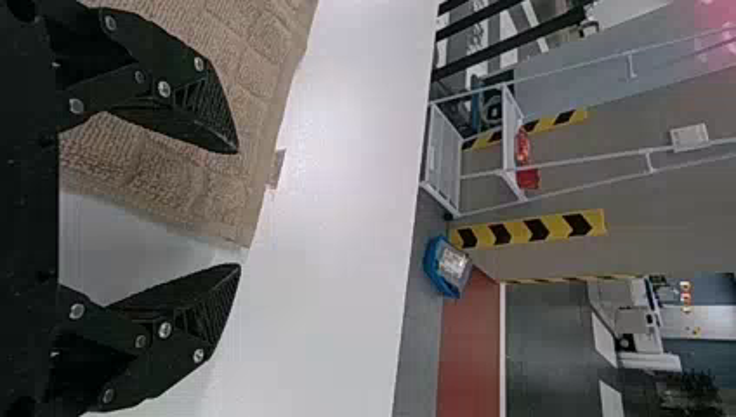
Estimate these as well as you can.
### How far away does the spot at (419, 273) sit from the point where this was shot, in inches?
About 75.3 in

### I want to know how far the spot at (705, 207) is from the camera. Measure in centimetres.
About 150.6 cm

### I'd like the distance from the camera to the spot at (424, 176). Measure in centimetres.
About 199.1 cm

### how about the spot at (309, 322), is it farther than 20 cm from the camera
Yes

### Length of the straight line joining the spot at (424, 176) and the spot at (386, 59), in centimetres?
About 164.2 cm

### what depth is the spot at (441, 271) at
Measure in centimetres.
About 192.2 cm

